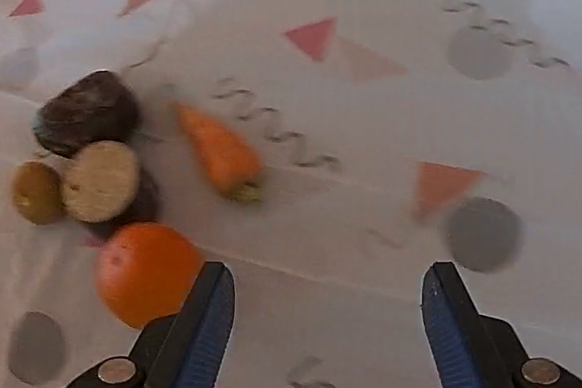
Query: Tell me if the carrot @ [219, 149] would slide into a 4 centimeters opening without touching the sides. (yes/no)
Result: Yes
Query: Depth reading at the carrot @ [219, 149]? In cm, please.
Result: 19.0 centimeters
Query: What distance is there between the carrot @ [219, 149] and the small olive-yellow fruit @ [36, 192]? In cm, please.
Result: 8.0 centimeters
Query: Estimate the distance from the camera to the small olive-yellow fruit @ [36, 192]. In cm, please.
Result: 18.2 centimeters
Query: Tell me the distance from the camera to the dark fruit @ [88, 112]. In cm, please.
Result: 18.9 centimeters
